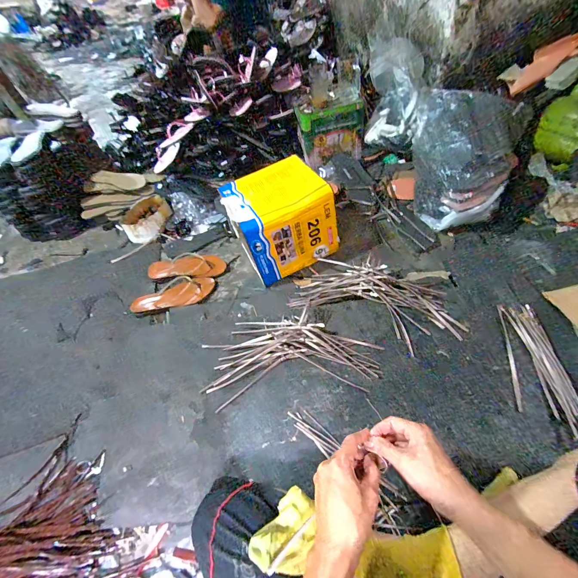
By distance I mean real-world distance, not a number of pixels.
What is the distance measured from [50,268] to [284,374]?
994 mm

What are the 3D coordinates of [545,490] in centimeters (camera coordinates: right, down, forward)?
(36.9, 29.0, 43.9)

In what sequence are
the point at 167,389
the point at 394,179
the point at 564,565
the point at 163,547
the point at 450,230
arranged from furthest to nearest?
the point at 394,179, the point at 450,230, the point at 167,389, the point at 163,547, the point at 564,565

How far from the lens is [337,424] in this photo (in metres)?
0.623

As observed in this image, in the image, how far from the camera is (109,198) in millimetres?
1223

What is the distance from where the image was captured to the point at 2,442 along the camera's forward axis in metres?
0.739

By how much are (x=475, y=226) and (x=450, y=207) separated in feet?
0.323

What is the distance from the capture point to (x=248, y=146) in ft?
4.017

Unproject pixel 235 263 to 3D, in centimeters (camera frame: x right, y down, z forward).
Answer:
(-17.7, -8.5, 100.7)

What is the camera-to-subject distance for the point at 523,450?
548mm

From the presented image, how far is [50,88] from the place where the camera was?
6.810 ft

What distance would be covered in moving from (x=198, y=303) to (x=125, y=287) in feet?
0.867

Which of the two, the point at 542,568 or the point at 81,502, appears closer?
the point at 542,568

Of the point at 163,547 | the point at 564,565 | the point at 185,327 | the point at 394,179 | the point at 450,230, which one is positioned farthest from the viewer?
the point at 394,179

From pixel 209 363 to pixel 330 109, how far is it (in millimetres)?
975

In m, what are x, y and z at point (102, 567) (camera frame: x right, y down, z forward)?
(-0.330, 0.493, 0.540)

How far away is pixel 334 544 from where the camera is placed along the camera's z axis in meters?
0.336

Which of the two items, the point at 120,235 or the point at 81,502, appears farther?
the point at 120,235

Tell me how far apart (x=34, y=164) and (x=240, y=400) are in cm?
109.8

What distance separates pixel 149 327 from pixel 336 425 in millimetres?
562

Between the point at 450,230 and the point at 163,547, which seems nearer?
the point at 163,547

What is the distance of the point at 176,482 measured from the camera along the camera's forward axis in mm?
601

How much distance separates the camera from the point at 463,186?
90.5cm
